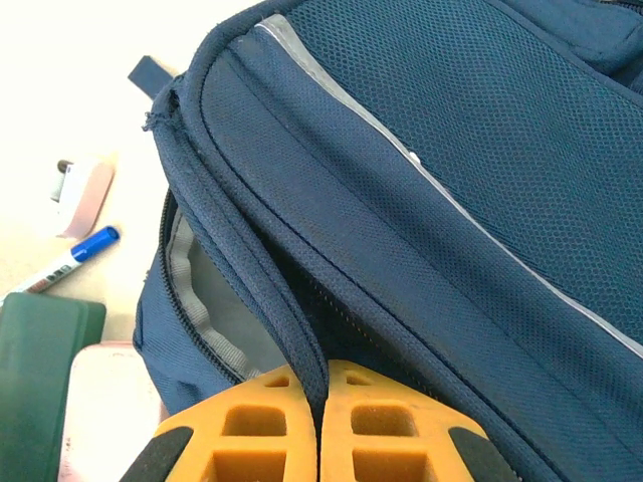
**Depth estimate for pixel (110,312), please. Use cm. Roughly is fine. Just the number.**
29

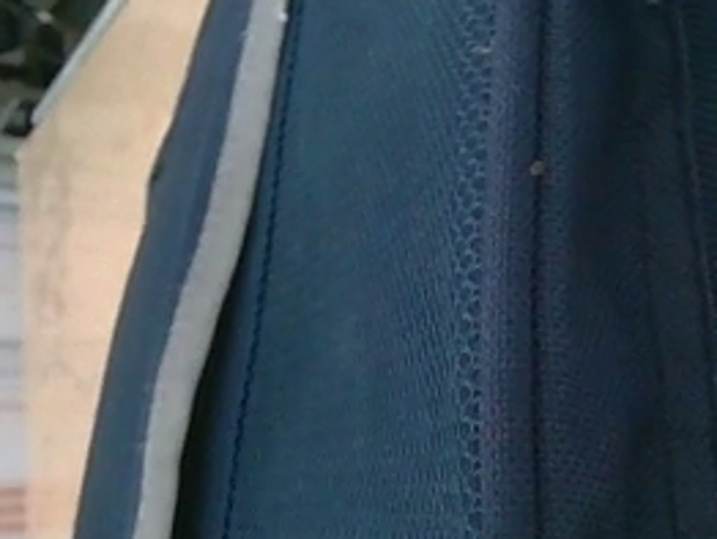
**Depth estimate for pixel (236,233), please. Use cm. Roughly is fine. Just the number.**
21

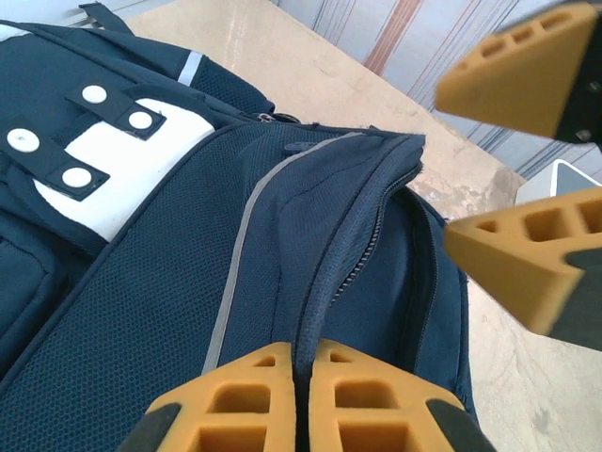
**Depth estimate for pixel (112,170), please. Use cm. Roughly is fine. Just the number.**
22

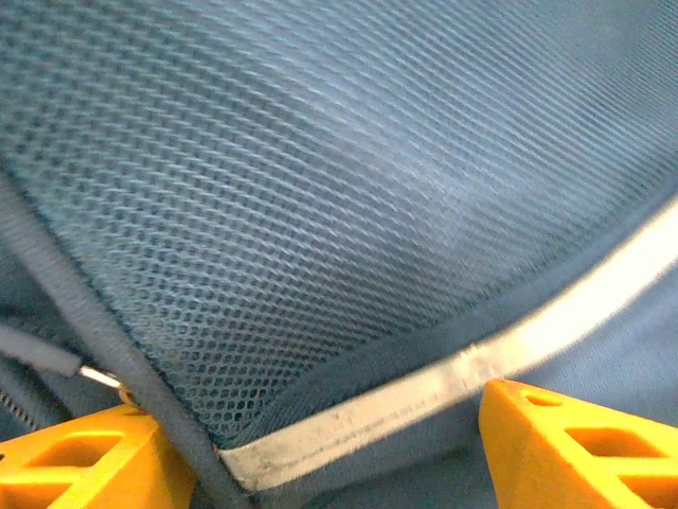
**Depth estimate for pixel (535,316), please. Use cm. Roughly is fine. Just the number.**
10

